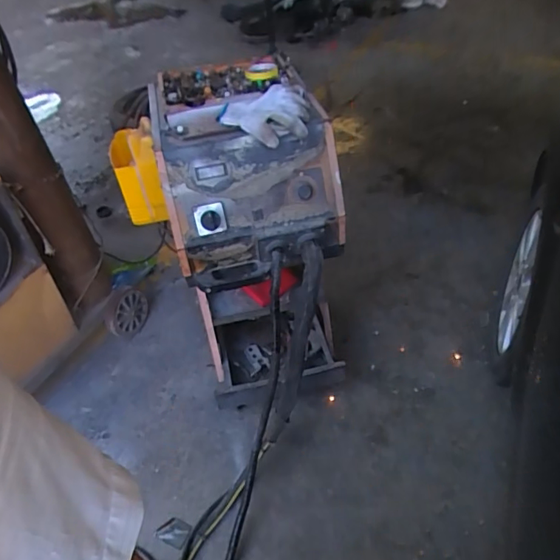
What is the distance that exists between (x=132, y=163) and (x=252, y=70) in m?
0.375

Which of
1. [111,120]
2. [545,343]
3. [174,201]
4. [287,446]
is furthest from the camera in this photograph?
[111,120]

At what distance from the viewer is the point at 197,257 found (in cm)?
103.6

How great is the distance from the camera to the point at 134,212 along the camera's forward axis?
1.153 m

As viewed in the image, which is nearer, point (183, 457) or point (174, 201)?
point (174, 201)

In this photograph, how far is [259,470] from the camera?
1354 millimetres

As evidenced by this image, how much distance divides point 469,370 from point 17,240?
1.387m

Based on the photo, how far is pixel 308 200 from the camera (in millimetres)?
1021

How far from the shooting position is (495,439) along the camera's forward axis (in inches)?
53.11

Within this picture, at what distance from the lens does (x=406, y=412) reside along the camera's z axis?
1428 millimetres

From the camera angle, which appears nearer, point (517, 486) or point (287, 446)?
point (517, 486)

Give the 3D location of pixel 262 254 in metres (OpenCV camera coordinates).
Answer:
(-0.039, -0.057, 1.053)

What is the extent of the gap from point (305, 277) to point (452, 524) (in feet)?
2.451

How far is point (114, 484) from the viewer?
0.986 feet

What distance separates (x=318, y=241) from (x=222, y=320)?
386mm

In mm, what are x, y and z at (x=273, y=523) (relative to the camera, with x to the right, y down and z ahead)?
(-17, 638, 1256)

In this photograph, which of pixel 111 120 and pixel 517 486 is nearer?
pixel 517 486

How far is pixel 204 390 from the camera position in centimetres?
153.2

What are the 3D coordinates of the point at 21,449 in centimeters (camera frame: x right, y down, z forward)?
(-12.7, 8.3, 23.6)

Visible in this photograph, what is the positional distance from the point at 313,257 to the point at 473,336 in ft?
2.720

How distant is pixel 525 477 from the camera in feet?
4.093

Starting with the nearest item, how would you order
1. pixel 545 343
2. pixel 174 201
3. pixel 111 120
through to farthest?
pixel 174 201
pixel 545 343
pixel 111 120

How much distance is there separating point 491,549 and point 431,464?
237 mm
